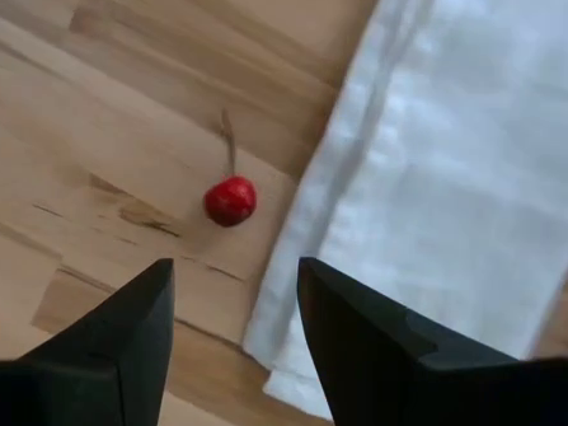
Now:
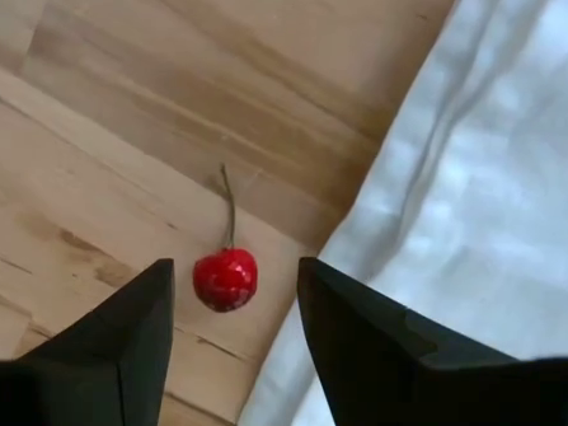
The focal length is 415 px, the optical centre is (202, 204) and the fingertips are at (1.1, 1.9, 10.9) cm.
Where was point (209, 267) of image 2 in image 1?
[217, 192]
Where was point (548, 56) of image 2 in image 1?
[450, 14]
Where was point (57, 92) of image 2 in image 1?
[91, 60]
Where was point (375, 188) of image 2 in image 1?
[340, 120]
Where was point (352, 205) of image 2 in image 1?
[322, 137]
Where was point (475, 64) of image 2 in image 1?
[402, 22]
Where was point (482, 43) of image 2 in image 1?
[405, 8]
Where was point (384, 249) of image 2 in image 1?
[351, 168]
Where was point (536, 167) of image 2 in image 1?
[453, 97]
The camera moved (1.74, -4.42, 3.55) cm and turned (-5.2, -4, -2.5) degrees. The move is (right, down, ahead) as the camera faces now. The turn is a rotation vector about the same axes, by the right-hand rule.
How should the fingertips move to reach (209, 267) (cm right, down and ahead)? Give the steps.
In image 1: (217, 192)
Lens distortion: small
Without the rotation = (217, 192) rotated by (5.2, 4, 2.5) degrees = (248, 155)
Shift in y = 155 − 267 = -112 px
Pixels from centre = 155 − 204 = -49 px
Depth = (focal length × move down − pixels from centre × move ahead) ÷ shift = (415 × (-4.42) − (-49) × 3.55) ÷ (-112) = (-1834.3 − (-173.95)) ÷ (-112) = -1660.35 ÷ (-112) = 14.8 cm
Right of the camera = (x − centre x) × depth ÷ focal length = (209 − 202) × 14.8 ÷ 415 = 0.2 cm
Down from the camera = (y − centre y) × depth ÷ focal length = (267 − 204) × 14.8 ÷ 415 = 2.2 cm
Offset = (right, down, depth) − fingertips = (0.2, 2.2, 14.8) − (1.1, 1.9, 10.9) = (-0.9, 0.3, 3.9) cm
If I closed now, would that point be between the fingertips? no
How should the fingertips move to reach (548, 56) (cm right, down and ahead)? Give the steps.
In image 1: (450, 14)
Lens distortion: small
Without the rotation = (450, 14) rotated by (5.2, 4, 2.5) degrees = (514, -31)
Shift in y = -31 − 56 = -87 px
Pixels from centre = -31 − 204 = -235 px
Depth = (focal length × move down − pixels from centre × move ahead) ÷ shift = (415 × (-4.42) − (-235) × 3.55) ÷ (-87) = (-1834.3 − (-834.25)) ÷ (-87) = -1000.05 ÷ (-87) = 11.5 cm
Right of the camera = (x − centre x) × depth ÷ focal length = (548 − 202) × 11.5 ÷ 415 = 9.6 cm
Down from the camera = (y − centre y) × depth ÷ focal length = (56 − 204) × 11.5 ÷ 415 = -4.1 cm
Offset = (right, down, depth) − fingertips = (9.6, -4.1, 11.5) − (1.1, 1.9, 10.9) = (8.5, -6.0, 0.6) cm
If I closed now, would that point be between the fingertips? no
